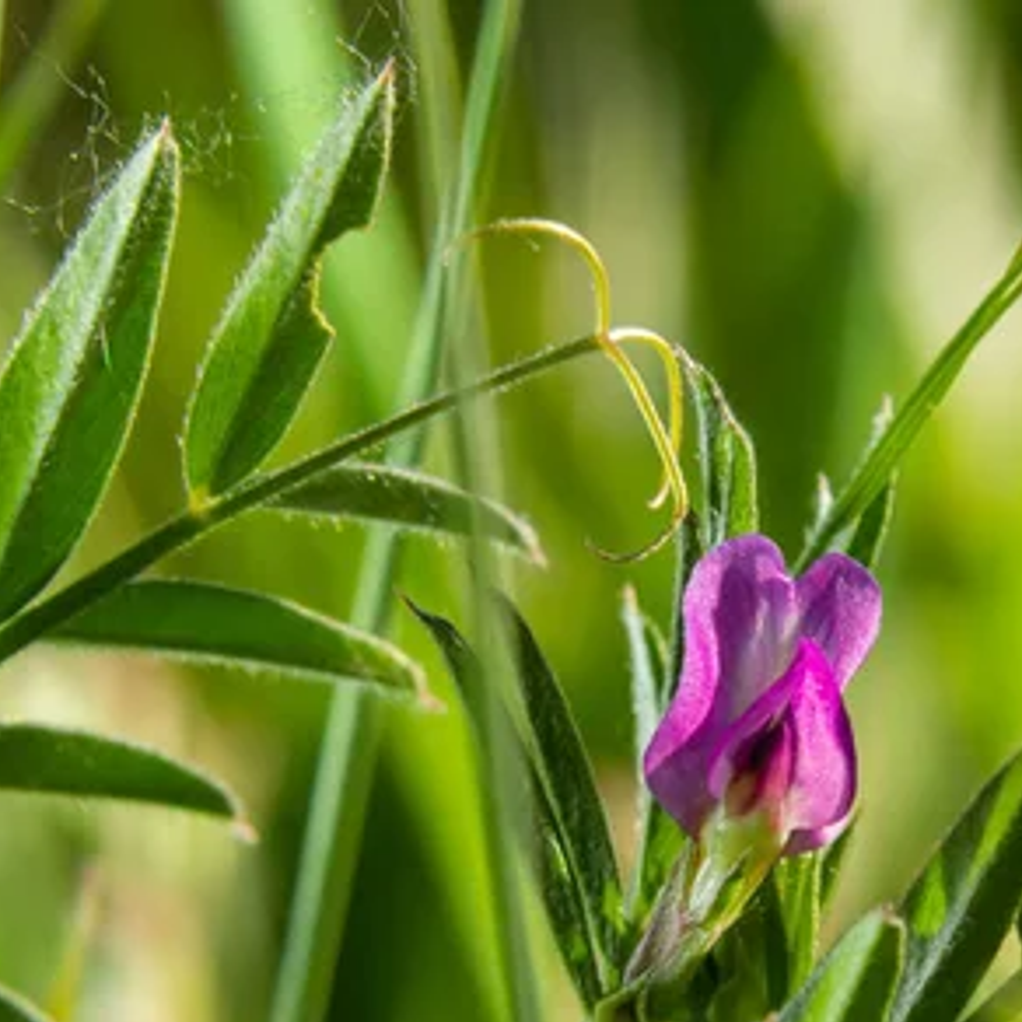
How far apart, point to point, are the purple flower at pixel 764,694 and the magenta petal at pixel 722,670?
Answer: Estimated: 0.002 meters.
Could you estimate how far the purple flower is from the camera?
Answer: 0.176 meters or so.
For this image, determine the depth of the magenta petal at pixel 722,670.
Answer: Somewhere near 0.175 meters.
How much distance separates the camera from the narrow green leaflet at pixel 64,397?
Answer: Around 0.180 meters.
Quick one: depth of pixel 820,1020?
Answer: Somewhere near 0.167 meters.
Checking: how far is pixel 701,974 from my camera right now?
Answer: It's roughly 0.175 meters from the lens.
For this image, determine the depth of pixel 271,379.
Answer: Maybe 0.181 meters.
